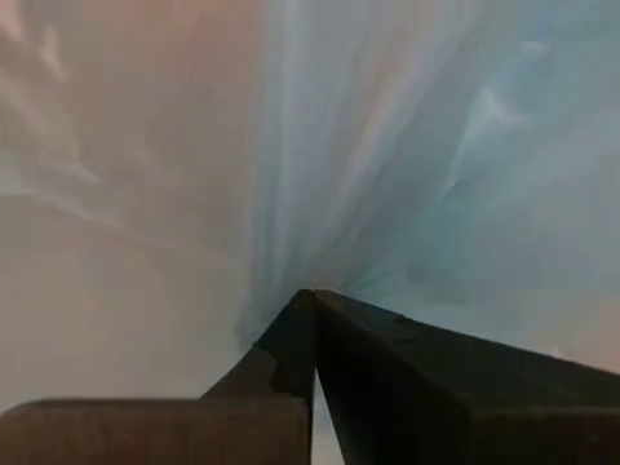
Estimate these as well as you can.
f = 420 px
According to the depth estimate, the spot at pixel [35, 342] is 13.5 cm from the camera.
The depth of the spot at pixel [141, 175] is 12.9 cm.
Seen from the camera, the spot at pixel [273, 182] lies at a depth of 13.1 cm.
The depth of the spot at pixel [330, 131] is 12.8 cm.
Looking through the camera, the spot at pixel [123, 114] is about 12.5 cm away.
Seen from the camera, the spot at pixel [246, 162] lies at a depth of 13.0 cm.
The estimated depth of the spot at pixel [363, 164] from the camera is 13.0 cm.
